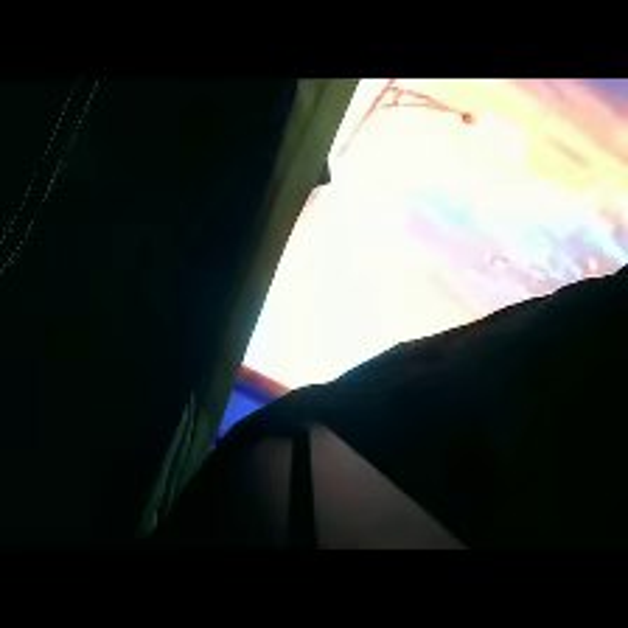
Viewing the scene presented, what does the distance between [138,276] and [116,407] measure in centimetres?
5.2

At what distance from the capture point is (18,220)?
0.24m

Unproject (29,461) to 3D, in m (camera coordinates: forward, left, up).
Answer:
(0.256, 0.100, -0.052)

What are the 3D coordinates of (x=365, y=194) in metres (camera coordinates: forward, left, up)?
(0.341, -0.037, 0.066)

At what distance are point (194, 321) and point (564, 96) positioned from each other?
0.728ft

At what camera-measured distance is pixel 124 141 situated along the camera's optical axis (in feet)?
0.83

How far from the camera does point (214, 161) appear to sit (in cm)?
26.7

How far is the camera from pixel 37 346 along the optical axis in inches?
9.88

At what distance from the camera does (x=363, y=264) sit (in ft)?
1.15

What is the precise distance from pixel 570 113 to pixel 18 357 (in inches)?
11.34

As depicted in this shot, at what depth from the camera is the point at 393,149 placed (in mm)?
338

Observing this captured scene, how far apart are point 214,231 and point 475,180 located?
0.499ft

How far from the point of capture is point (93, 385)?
260 mm

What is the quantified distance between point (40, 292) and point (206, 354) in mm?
70

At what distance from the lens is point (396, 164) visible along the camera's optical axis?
34.0 centimetres

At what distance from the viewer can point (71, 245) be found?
9.86 inches

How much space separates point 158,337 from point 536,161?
0.713 feet

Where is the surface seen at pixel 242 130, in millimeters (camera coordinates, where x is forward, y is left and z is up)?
(267, 20, 77)
